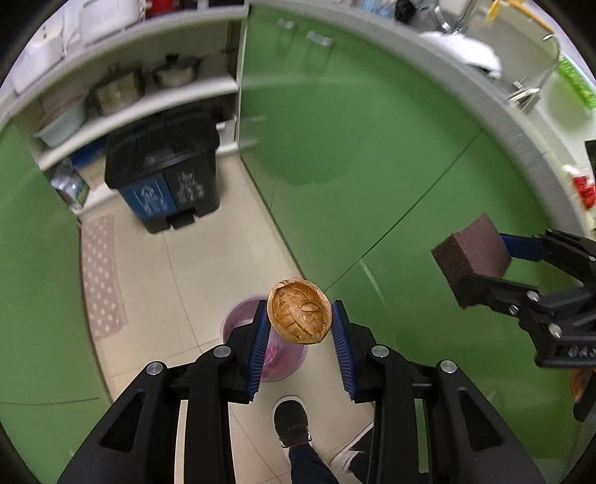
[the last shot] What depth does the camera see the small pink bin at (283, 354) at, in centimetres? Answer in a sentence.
The small pink bin at (283, 354) sits about 62.5 cm away.
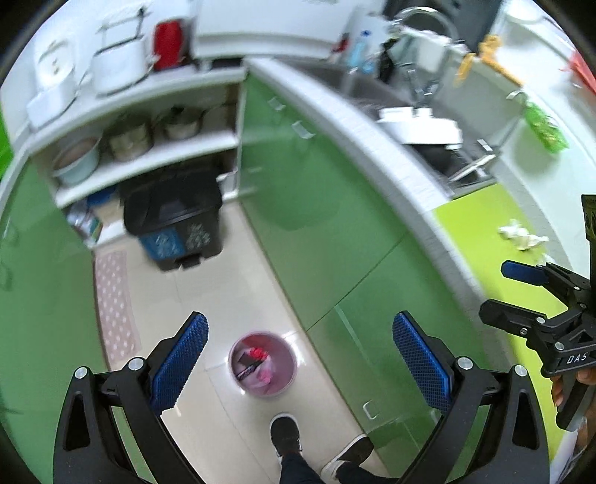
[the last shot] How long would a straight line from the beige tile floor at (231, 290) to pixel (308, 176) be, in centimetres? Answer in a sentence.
I'd say 68.3 cm.
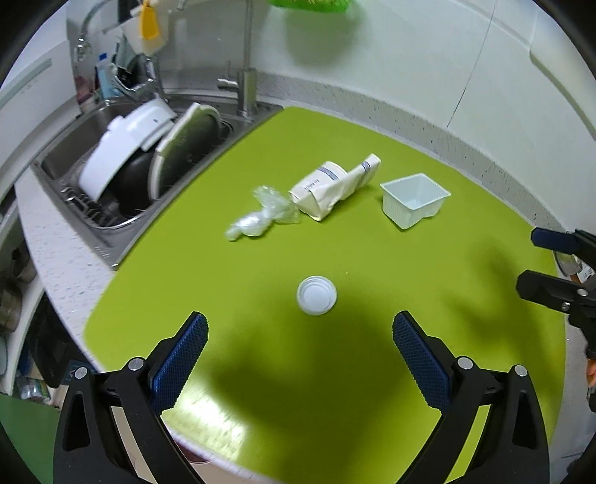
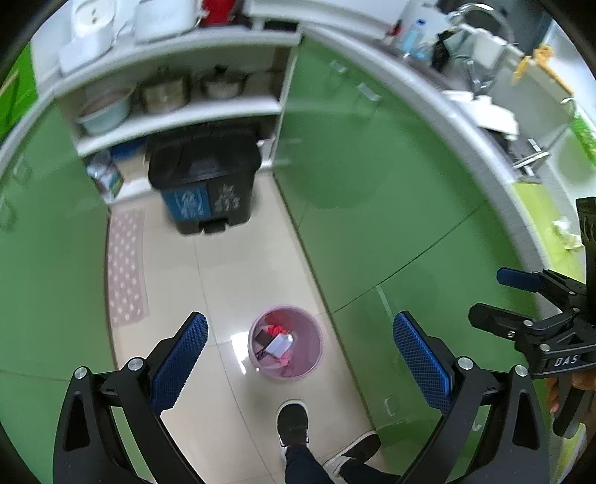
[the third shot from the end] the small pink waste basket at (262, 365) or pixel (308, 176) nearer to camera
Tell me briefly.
pixel (308, 176)
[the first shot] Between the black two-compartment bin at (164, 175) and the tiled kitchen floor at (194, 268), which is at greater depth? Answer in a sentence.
That would be the tiled kitchen floor.
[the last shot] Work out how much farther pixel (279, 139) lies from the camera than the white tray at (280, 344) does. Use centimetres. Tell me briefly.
20.7 cm behind.
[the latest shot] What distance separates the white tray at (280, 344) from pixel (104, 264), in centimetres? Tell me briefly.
87.1 cm or so.
